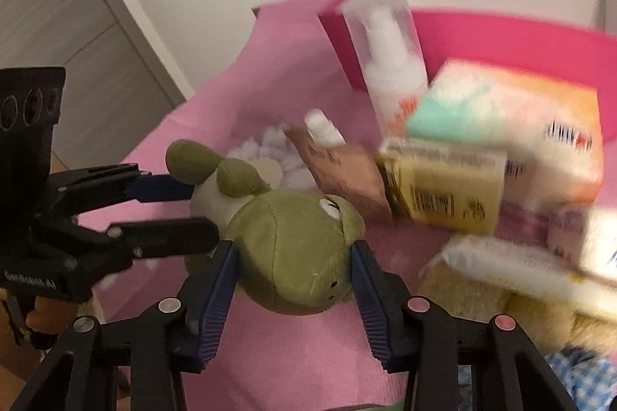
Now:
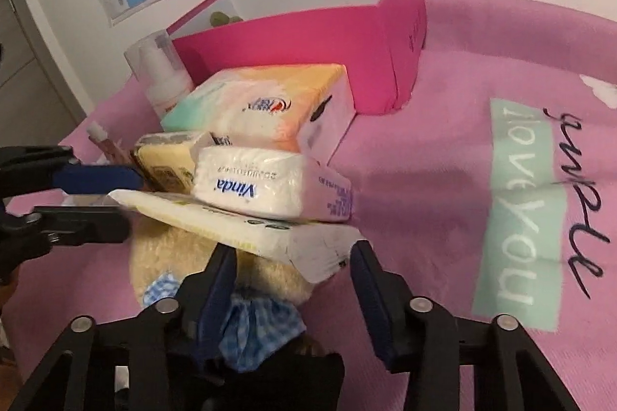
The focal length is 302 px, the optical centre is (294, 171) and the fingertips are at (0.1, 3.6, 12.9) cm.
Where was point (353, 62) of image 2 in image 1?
[605, 90]
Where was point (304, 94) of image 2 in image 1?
[595, 126]
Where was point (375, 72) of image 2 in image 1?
out of view
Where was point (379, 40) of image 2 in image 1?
out of view
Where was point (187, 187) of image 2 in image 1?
[465, 220]
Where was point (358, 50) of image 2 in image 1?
[614, 81]
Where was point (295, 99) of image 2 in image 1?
[592, 132]
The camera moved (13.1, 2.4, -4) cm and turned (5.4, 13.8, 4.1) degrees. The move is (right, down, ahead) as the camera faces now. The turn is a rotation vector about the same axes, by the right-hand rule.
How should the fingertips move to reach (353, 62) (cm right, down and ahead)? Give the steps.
In image 1: (605, 90)
Lens distortion: too large to triangulate
Estimated depth ≈ 20.5 cm
Right of the camera ≈ 4.3 cm
Down from the camera ≈ -7.8 cm
From the fingertips = (right, down, depth) − fingertips = (4.3, -7.8, 20.5) − (0.1, 3.6, 12.9) = (4.2, -11.4, 7.6) cm
Between the fingers? no
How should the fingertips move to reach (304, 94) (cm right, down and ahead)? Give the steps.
In image 1: (595, 126)
Lens distortion: too large to triangulate
Estimated depth ≈ 18.3 cm
Right of the camera = (x − centre x) × depth / focal length = (304 − 294) × 18.3 / 302 = 0.6 cm
Down from the camera = (y − centre y) × depth / focal length = (94 − 171) × 18.3 / 302 = -4.7 cm
From the fingertips = (right, down, depth) − fingertips = (0.6, -4.7, 18.3) − (0.1, 3.6, 12.9) = (0.5, -8.3, 5.4) cm
Between the fingers? no
